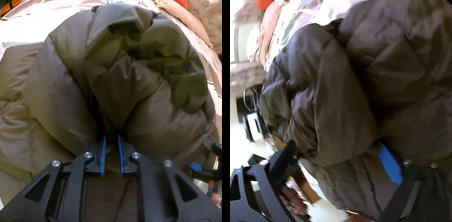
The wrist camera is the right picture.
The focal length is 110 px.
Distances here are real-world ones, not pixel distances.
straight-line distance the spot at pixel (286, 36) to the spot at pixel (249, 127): 152.6 cm
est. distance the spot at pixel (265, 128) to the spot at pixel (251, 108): 38.9 cm
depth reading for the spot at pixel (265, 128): 131.1 cm
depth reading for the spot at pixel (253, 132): 119.0 cm
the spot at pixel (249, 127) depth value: 113.1 cm
